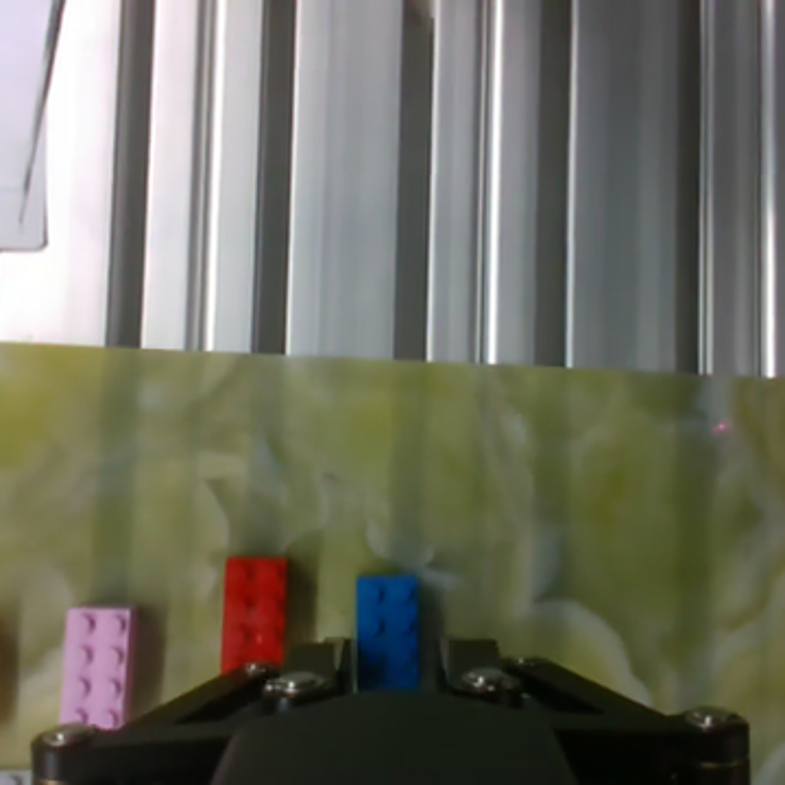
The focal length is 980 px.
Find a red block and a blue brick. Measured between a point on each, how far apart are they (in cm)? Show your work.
Red block: at (254, 609), depth ≈ 25.8 cm
Blue brick: at (389, 596), depth ≈ 26.0 cm
Difference across the image ≈ 3.5 cm
Depth difference = 26.0 − 25.8 = 0.2 cm
Distance = √(difference across the image² + depth difference²) = √(3.5² + 0.2²) = 3.5 cm
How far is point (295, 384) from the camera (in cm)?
27.4
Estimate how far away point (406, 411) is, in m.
0.275
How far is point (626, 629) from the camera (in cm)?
27.3
